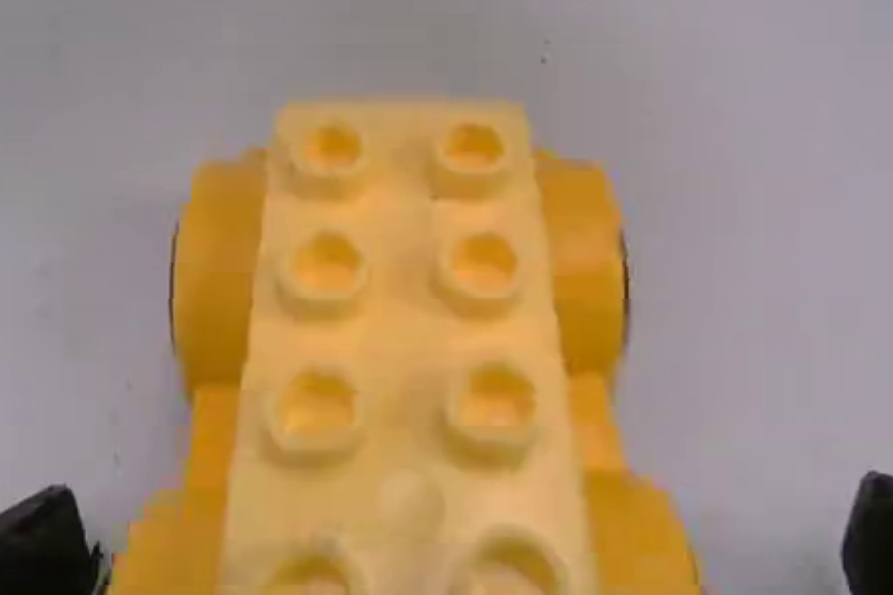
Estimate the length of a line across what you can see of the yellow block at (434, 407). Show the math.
True size ≈ 3.1 cm
Opposite edges: (239, 407), (567, 407)
Size in pixels = 567 - 239 = 328 px
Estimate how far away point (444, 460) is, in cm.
7.2
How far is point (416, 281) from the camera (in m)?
0.083
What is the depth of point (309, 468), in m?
0.070
